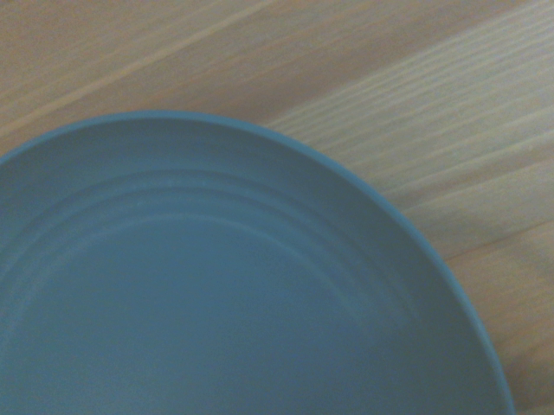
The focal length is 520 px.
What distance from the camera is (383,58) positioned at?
0.157 meters

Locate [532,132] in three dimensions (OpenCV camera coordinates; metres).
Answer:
(0.071, -0.022, 0.146)

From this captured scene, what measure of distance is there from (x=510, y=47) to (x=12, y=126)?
16.6cm

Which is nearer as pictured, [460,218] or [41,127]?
[460,218]

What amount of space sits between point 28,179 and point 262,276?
8.1 centimetres

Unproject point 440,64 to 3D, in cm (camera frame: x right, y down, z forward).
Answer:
(4.8, -4.3, 15.3)

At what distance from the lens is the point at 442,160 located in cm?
15.1

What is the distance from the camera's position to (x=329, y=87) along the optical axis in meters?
0.161

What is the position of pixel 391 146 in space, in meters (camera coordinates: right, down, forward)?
(0.035, -0.020, 0.155)

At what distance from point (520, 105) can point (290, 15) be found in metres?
0.073

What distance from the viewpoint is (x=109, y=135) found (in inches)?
6.43

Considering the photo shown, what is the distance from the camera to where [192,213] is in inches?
6.60

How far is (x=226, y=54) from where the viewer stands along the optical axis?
17.0 centimetres

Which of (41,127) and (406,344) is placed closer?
(406,344)

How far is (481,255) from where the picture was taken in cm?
14.7

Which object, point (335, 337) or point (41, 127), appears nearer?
point (335, 337)

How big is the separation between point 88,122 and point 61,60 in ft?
0.131

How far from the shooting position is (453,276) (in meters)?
0.140

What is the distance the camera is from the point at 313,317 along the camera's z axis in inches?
6.16

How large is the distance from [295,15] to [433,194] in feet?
0.229

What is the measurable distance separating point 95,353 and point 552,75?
0.531 feet
